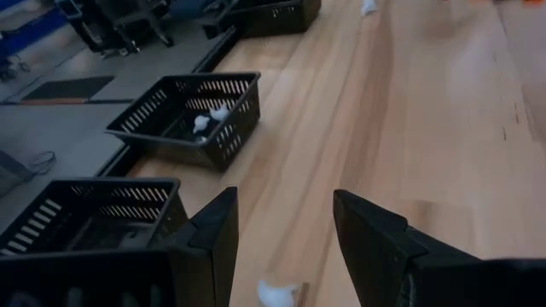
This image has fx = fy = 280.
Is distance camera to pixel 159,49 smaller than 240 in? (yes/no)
yes
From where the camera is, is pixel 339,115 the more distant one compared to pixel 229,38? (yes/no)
no
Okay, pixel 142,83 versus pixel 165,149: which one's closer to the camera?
pixel 165,149
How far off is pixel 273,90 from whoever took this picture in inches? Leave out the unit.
14.1
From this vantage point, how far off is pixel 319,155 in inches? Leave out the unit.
10.2
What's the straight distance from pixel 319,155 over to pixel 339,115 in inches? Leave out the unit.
2.3
